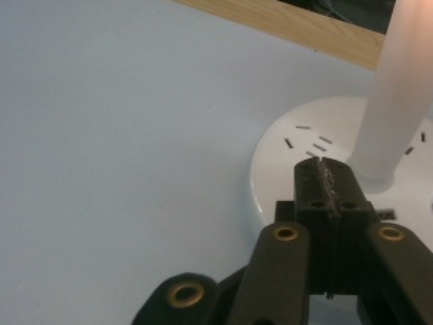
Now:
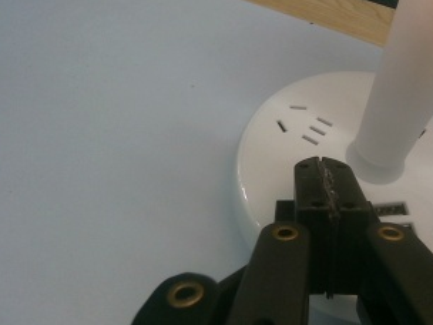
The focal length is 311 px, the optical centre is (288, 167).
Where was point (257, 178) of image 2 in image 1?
[267, 187]
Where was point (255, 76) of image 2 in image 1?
[265, 98]
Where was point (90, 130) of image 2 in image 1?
[120, 144]
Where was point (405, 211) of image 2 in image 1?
[394, 217]
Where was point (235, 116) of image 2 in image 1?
[247, 133]
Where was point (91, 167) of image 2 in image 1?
[122, 177]
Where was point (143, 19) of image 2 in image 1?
[165, 46]
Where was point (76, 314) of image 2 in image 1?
[111, 301]
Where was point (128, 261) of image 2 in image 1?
[155, 258]
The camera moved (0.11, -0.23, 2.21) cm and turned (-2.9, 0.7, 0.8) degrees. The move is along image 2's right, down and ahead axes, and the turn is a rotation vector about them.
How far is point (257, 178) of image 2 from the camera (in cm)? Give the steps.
In image 1: (267, 187)
Lens distortion: small
Corrected for the turn = (267, 187) rotated by (2.9, -0.7, -0.8) degrees = (263, 172)
Parallax in x = 263 - 257 = 6 px, too small to triangulate
Depth ≈ 12.3 cm
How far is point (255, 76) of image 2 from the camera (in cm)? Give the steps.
In image 1: (265, 98)
Lens distortion: small
Corrected for the turn = (265, 98) rotated by (2.9, -0.7, -0.8) degrees = (260, 82)
Parallax in y = 82 - 76 = 6 px, too small to triangulate
Depth ≈ 20.0 cm
